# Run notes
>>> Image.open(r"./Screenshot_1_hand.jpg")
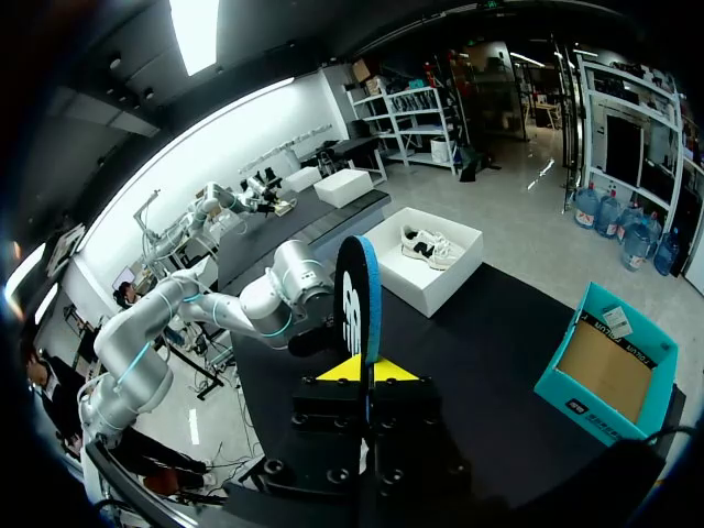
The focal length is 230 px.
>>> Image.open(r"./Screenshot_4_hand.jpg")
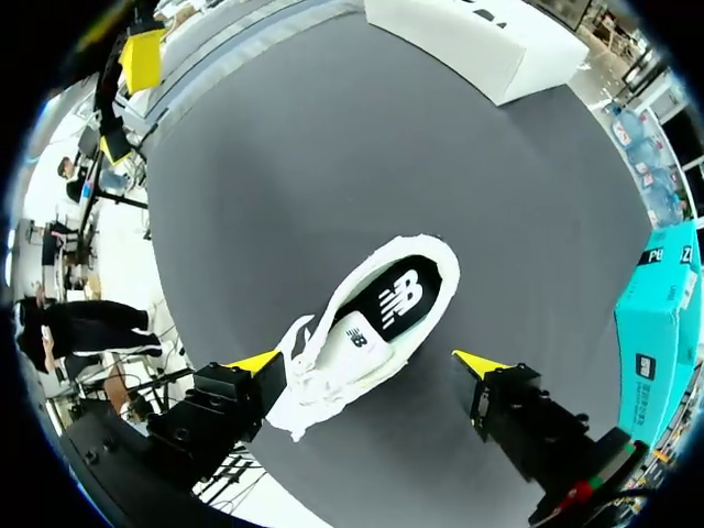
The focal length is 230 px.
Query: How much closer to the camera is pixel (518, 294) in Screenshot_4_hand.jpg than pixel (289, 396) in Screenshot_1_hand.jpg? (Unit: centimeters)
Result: 38
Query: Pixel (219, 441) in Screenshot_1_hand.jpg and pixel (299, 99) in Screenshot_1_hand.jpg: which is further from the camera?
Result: pixel (299, 99) in Screenshot_1_hand.jpg
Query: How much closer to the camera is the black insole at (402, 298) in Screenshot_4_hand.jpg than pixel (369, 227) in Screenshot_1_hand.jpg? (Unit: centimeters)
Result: 128
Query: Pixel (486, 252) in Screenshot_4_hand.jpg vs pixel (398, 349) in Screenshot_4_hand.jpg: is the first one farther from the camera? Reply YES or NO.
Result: YES
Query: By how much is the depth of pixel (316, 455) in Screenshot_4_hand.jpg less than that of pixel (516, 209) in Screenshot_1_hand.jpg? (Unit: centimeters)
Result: 190
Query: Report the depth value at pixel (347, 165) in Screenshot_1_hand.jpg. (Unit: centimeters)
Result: 355
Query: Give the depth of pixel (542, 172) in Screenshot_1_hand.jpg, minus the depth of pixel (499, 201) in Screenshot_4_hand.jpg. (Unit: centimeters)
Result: 234
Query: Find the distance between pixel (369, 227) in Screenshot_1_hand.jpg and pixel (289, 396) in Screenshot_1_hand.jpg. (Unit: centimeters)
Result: 113
